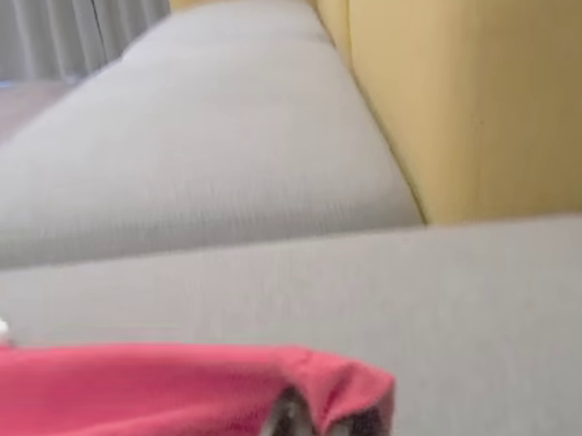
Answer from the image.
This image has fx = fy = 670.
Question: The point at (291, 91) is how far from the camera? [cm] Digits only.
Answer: 100.1

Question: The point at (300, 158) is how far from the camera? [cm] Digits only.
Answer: 74.7

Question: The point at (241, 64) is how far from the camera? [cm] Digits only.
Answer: 123.0

